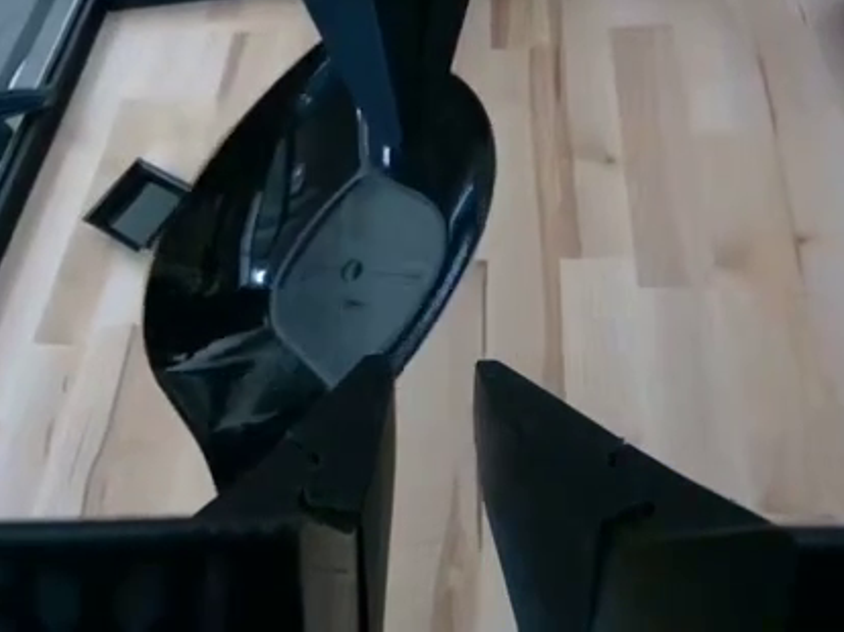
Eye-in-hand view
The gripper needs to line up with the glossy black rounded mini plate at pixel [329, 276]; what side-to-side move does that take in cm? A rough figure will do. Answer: 2 to the left
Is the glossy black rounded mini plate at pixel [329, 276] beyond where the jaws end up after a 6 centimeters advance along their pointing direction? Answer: no
